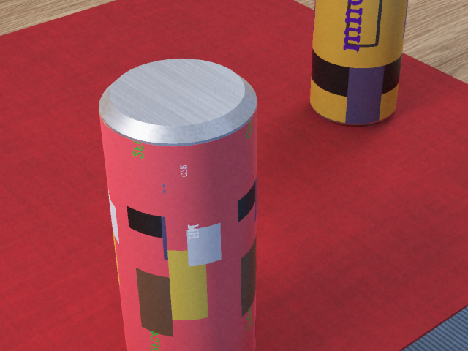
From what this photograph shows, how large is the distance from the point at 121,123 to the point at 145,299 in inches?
2.83

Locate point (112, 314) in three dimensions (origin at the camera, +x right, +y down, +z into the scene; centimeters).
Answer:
(-5.5, 6.3, 39.3)

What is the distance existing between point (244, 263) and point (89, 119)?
0.802ft

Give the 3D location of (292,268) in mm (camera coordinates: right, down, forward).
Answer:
(28, 45, 417)

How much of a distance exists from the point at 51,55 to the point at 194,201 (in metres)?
0.348

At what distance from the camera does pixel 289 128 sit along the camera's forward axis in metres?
0.520

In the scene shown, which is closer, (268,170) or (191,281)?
(191,281)

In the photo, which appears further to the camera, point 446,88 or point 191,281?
point 446,88

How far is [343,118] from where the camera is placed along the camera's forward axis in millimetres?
514

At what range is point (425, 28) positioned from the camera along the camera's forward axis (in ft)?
2.077

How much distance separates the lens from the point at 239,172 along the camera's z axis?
288mm

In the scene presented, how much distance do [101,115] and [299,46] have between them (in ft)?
1.125

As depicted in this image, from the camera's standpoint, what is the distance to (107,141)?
28.5 centimetres

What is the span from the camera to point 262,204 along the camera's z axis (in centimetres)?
45.9

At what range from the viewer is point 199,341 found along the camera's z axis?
0.321 meters

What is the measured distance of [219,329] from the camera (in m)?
0.321

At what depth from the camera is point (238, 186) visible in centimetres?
29.1

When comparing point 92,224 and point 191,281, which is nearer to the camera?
point 191,281

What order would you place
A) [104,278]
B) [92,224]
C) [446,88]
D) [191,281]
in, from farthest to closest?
[446,88] → [92,224] → [104,278] → [191,281]

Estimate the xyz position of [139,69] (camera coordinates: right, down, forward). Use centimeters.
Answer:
(-3.3, -3.7, 30.2)

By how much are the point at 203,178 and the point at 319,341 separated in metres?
0.131

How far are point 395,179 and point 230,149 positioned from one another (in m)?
0.217

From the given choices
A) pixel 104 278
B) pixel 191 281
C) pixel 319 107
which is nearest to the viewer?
pixel 191 281
